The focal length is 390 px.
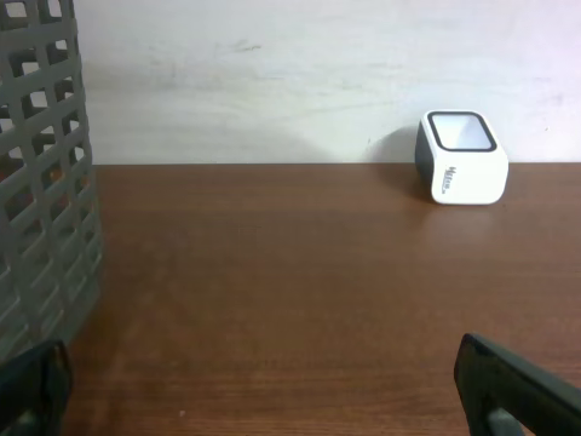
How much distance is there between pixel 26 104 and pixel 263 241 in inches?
10.60

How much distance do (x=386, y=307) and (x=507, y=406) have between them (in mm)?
286

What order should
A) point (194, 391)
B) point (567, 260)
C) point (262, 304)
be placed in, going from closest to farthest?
point (194, 391) < point (262, 304) < point (567, 260)

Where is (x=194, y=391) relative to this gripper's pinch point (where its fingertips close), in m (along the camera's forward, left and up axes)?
(0.182, 0.062, -0.091)

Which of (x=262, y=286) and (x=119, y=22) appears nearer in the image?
(x=262, y=286)

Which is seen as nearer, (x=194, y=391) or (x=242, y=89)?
(x=194, y=391)

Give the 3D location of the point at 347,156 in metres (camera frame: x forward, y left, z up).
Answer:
(0.637, -0.091, 0.098)

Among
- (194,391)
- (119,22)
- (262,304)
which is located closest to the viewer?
(194,391)

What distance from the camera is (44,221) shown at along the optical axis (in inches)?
9.44

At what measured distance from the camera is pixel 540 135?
2.053 feet

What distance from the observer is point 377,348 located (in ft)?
1.04

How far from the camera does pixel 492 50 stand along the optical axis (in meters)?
0.56

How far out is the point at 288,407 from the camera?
27.0 cm

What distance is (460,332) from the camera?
0.33 metres

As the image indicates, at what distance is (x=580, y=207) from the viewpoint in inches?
20.43

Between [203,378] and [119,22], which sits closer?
[203,378]

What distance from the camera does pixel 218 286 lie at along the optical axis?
0.38 meters

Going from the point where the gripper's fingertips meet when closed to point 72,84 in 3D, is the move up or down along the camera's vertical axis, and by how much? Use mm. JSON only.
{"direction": "up", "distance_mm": 128}

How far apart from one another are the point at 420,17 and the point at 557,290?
1.254 feet

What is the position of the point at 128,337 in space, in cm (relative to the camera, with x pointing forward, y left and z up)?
(31.8, 13.5, -9.9)

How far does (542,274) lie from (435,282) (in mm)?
111

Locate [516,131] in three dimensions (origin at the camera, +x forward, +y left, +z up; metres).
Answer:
(0.622, -0.345, 0.133)

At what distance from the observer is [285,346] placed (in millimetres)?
314

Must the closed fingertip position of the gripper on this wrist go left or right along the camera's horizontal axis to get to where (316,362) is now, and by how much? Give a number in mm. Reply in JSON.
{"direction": "right", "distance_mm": 26}

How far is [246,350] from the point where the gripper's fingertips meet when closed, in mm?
229

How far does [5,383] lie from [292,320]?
28.2 cm

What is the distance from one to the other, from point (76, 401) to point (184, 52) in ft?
1.52
